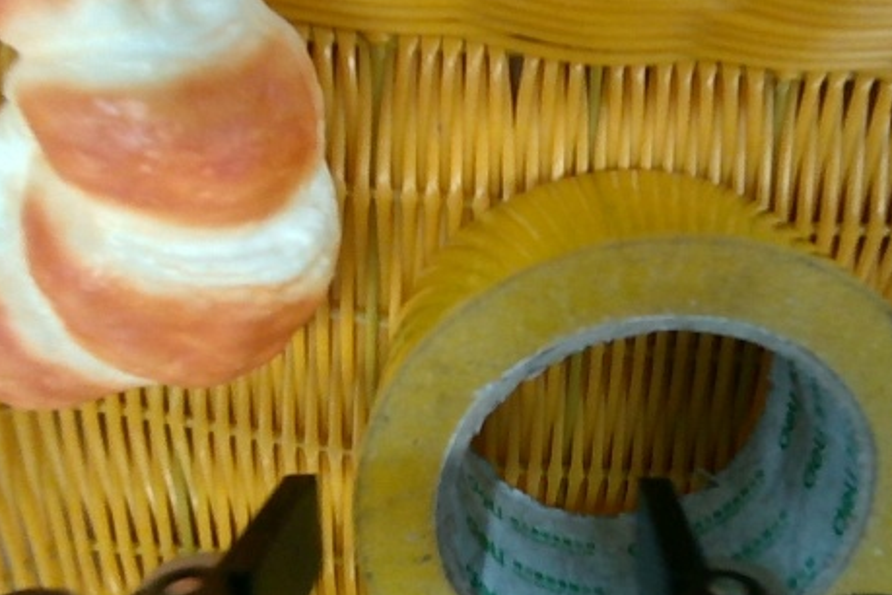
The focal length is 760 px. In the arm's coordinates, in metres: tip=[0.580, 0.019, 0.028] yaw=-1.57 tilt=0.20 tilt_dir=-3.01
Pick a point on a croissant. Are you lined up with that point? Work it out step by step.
Croissant: pixel (129, 150)
Going straight down, the gripper lands at: (475, 538)
Gap right in the image ≈ -0.048 m
Gap up in the image ≈ 0.090 m
Image right, in the arm's axes = (cos(yaw), sin(yaw)) = (cos(-1.57), sin(-1.57)) = (0.001, -1.000)
Image up, in the arm's axes = (-sin(yaw), cos(yaw)) = (1.000, 0.001)
Move = gap right × image right + gap up × image up = -0.048 × (0.001, -1.000) + 0.090 × (1.000, 0.001) = (0.090, 0.048) m
New position = tip + move = (0.580, 0.019) + (0.090, 0.048) = (0.670, 0.067) m
Distance to move = √(0.090² + 0.048²) = 0.102 m
Lined up (within 0.02 m)? 0.102 ≥ 0.02, so no
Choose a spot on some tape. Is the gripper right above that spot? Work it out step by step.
Tape: pixel (661, 430)
Going straight down, the gripper lands at: (475, 538)
Gap right in the image ≈ 0.047 m
Gap up in the image ≈ 0.008 m
Image right, in the arm's axes = (cos(yaw), sin(yaw)) = (cos(-1.57), sin(-1.57)) = (0.001, -1.000)
Image up, in the arm's axes = (-sin(yaw), cos(yaw)) = (1.000, 0.001)
Move = gap right × image right + gap up × image up = 0.047 × (0.001, -1.000) + 0.008 × (1.000, 0.001) = (0.008, -0.047) m
New position = tip + move = (0.580, 0.019) + (0.008, -0.047) = (0.588, -0.028) m
Distance to move = √(0.008² + (-0.047)²) = 0.048 m
Lined up (within 0.02 m)? 0.048 ≥ 0.02, so no
